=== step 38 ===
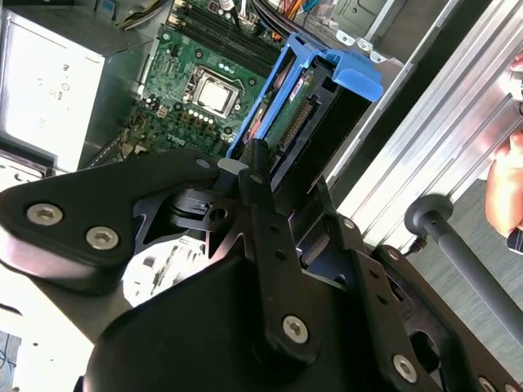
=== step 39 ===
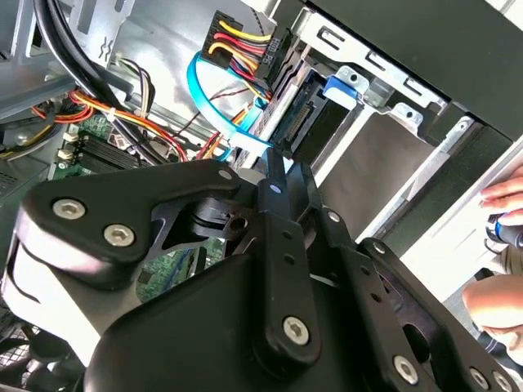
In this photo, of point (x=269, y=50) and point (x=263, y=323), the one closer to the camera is point (x=263, y=323).
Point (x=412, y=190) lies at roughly 17 cm from the camera.
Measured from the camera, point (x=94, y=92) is 21 cm away.
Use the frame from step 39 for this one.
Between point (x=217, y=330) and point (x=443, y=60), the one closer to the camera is point (x=217, y=330).
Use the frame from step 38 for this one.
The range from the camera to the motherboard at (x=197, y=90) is 42 cm.
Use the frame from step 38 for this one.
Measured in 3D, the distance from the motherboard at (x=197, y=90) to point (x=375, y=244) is 40 cm.
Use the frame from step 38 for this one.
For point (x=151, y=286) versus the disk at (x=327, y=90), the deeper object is point (x=151, y=286).
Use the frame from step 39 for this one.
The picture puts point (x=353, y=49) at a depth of 14 cm.
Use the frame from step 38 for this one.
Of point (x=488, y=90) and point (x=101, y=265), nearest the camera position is point (x=101, y=265).
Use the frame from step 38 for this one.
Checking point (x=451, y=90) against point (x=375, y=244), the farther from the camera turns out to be point (x=375, y=244).
